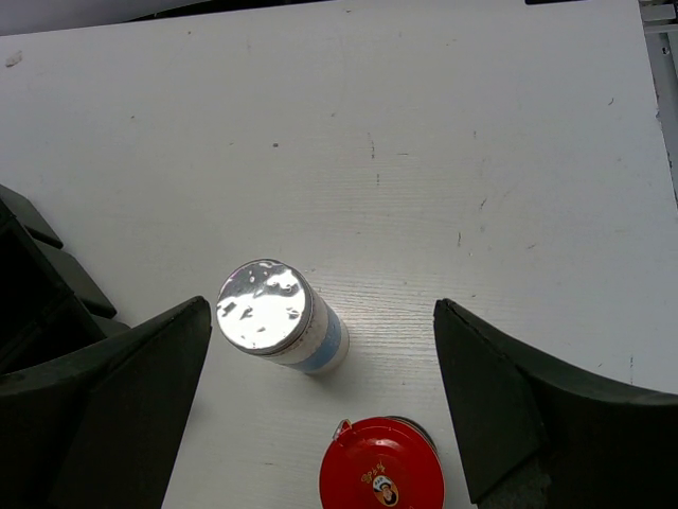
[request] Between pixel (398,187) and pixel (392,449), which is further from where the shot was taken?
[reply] pixel (398,187)
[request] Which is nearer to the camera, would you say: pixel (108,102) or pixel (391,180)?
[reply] pixel (391,180)
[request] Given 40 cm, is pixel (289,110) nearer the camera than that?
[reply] no
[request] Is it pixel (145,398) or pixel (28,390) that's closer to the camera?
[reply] pixel (28,390)
